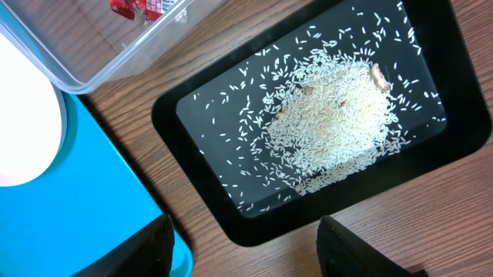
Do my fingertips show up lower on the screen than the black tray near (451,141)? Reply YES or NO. YES.
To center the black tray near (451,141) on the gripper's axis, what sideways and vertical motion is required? Right 21.2 cm, down 3.9 cm.
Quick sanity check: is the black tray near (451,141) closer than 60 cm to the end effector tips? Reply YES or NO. YES.
